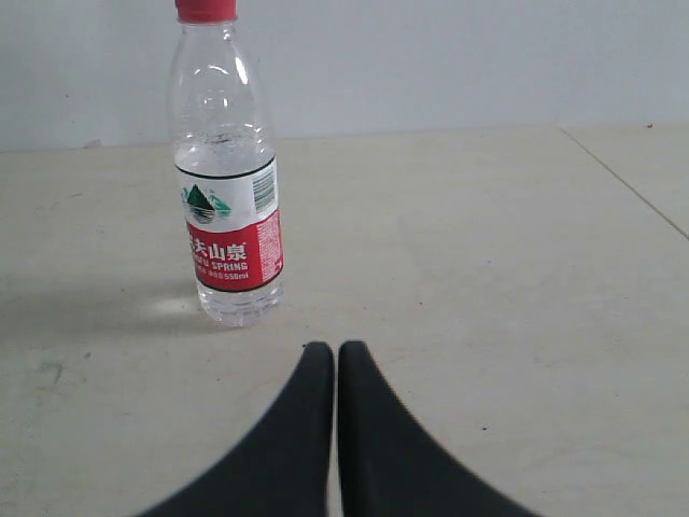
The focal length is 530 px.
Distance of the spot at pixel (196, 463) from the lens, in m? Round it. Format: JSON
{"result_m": 0.30}
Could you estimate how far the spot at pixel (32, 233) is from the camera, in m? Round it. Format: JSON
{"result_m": 0.50}
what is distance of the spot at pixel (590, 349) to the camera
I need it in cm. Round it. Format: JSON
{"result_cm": 37}
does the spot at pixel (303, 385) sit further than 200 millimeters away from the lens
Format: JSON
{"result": false}
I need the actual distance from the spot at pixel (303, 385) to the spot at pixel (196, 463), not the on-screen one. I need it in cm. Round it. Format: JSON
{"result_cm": 24}
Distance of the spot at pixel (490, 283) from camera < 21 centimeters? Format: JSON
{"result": false}
